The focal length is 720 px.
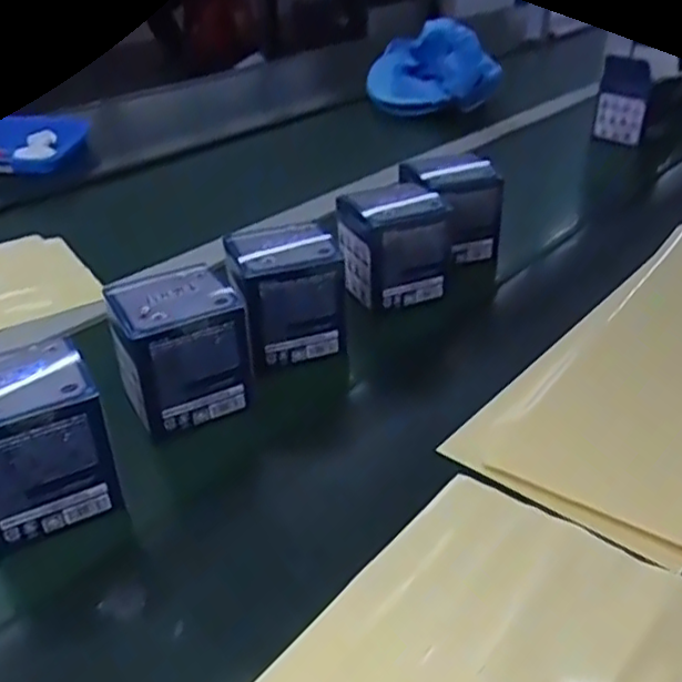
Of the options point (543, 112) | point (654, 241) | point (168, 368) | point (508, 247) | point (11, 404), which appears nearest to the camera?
point (11, 404)

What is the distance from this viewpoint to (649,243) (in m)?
0.790

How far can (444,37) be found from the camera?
126.5 centimetres

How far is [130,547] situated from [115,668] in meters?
0.079

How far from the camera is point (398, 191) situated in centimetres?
65.7

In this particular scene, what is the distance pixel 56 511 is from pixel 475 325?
0.432m

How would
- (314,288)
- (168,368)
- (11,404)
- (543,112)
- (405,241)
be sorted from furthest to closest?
1. (543,112)
2. (405,241)
3. (314,288)
4. (168,368)
5. (11,404)

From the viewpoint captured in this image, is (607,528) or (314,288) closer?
(607,528)

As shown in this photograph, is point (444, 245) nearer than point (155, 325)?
No

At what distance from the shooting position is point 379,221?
617mm

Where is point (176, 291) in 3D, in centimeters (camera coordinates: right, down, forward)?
(-11.8, -3.6, 51.8)

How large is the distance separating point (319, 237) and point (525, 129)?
80.6 centimetres

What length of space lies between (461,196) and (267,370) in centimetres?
27.9

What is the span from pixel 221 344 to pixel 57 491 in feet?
0.474

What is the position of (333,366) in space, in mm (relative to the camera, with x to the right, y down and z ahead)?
(-7, 22, 610)

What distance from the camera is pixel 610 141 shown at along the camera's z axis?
1046mm

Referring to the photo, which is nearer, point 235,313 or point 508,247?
point 235,313

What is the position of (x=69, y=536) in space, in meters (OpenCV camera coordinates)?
(-0.170, 0.122, 0.453)

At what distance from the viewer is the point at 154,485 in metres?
0.563

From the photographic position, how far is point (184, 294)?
51.5cm

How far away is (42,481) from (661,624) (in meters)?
0.363

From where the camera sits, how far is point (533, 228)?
1.280 meters

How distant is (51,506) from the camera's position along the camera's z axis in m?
0.438
